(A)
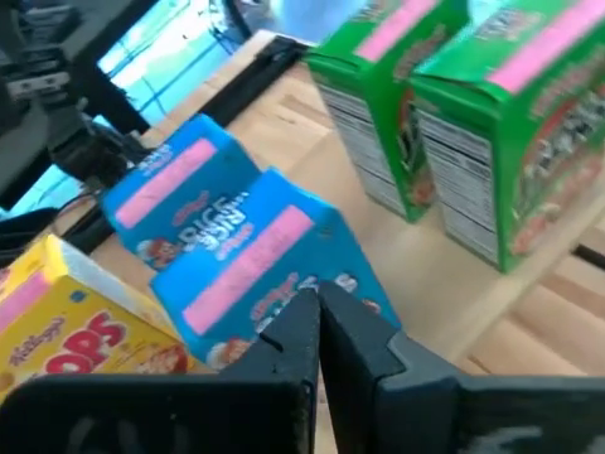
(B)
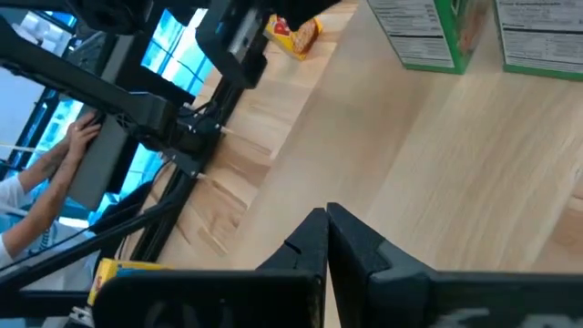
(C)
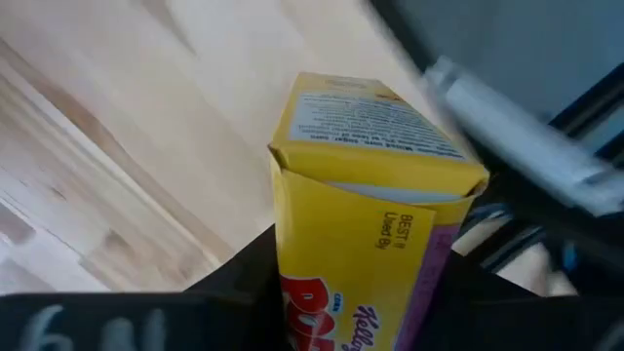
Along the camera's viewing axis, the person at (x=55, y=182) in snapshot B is 93.3 cm out.
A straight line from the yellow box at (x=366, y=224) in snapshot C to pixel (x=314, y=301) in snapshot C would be 2.1 cm long.
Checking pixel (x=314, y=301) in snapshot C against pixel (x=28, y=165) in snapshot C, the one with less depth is pixel (x=314, y=301) in snapshot C.
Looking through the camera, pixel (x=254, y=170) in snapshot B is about 51.9 cm away.
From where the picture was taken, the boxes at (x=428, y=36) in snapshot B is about 17.1 cm away.
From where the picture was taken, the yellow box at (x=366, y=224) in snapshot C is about 5.7 cm away.
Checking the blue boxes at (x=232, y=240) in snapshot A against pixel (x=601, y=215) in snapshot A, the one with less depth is the blue boxes at (x=232, y=240) in snapshot A.
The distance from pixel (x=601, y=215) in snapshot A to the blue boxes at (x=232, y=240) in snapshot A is 21.0 cm.
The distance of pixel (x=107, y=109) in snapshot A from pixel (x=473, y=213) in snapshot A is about 94.6 cm.
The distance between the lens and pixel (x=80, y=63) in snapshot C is 22.5 cm.
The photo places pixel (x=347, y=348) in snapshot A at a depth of 7.4 cm.
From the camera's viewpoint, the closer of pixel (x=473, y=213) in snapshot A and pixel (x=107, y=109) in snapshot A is pixel (x=473, y=213) in snapshot A.
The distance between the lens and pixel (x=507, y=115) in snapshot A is 14.5 cm.
